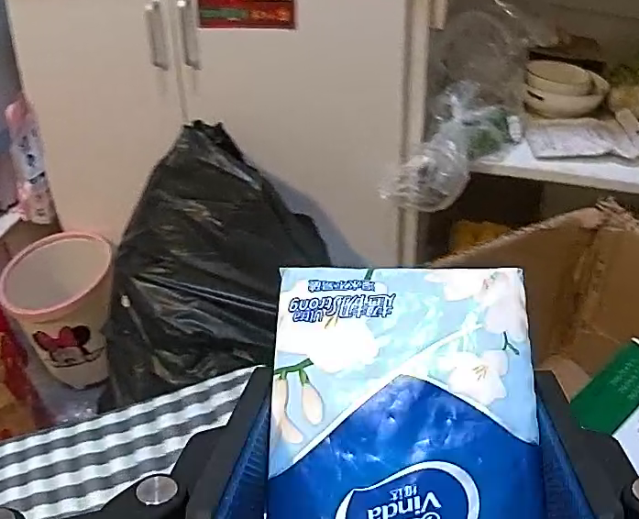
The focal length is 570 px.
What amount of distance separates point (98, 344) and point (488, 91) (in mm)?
794

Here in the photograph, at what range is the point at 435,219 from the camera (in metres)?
1.121

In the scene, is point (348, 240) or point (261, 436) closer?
point (261, 436)

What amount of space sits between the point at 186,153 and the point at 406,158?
1.011 feet

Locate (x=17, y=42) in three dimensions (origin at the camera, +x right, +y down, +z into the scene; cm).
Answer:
(-53.8, -36.3, 83.3)

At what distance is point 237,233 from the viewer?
76.6 centimetres

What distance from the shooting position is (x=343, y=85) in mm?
731

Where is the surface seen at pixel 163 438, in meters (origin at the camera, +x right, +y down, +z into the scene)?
(-0.105, 0.117, 0.351)

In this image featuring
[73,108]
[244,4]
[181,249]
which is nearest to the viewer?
[244,4]

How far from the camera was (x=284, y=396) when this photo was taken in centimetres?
10.7

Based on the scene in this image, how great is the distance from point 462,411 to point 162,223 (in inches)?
29.83

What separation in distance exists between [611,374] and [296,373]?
0.285 m

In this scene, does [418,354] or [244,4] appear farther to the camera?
[244,4]

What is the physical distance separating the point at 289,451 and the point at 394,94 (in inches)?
26.50

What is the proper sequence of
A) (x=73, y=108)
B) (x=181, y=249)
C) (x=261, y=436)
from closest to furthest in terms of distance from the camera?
1. (x=261, y=436)
2. (x=181, y=249)
3. (x=73, y=108)

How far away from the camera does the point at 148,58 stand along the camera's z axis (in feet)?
2.578

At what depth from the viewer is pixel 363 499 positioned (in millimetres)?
94

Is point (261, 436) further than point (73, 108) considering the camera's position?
No

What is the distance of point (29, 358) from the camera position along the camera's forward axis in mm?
1090

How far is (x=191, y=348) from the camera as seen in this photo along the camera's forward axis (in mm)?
809

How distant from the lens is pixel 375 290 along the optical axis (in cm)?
11.4

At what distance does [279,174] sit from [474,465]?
77.4cm

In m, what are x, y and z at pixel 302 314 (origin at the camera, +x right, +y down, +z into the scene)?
(-0.003, 0.011, 0.115)
